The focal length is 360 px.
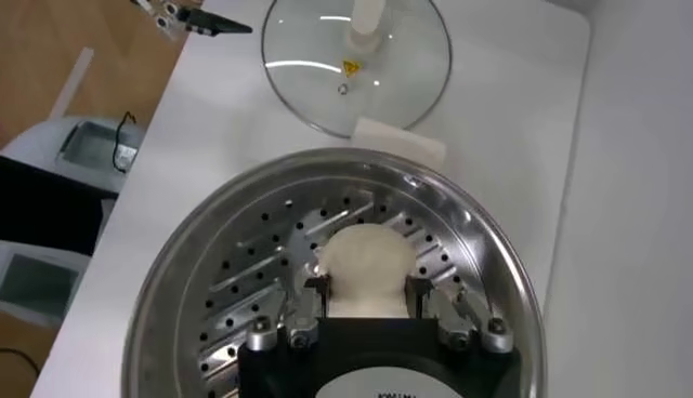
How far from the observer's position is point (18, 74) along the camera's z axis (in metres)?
1.24

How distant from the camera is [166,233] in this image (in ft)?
1.52

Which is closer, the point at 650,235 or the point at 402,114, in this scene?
the point at 650,235

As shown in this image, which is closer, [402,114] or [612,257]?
[612,257]

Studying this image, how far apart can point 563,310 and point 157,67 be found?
1434 mm

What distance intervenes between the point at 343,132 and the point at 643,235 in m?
0.38

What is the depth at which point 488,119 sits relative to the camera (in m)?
0.54

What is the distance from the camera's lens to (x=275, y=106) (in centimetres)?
51.2

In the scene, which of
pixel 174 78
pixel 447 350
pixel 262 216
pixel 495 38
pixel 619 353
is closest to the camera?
pixel 447 350

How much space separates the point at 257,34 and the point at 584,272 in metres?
0.56

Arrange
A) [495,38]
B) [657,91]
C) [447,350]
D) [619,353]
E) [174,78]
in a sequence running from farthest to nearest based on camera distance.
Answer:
[495,38] → [174,78] → [657,91] → [619,353] → [447,350]

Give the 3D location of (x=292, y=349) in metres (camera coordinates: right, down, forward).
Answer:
(-0.023, 0.060, 0.141)

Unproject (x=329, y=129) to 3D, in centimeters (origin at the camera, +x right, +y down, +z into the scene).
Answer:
(-3.0, -10.3, 51.2)

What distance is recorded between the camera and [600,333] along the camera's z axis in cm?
40.0

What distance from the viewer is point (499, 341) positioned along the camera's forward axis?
14.0 cm

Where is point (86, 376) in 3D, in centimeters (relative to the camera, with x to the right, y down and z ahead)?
(-31.9, 21.2, 42.3)

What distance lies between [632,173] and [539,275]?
0.579 feet

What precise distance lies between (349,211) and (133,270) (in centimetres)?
31.0

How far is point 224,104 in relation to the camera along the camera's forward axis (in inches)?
19.90

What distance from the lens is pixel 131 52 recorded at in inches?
50.77

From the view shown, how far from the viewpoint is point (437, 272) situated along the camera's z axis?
335 mm

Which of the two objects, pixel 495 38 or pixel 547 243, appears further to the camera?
pixel 495 38

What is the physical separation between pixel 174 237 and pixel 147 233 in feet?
0.82
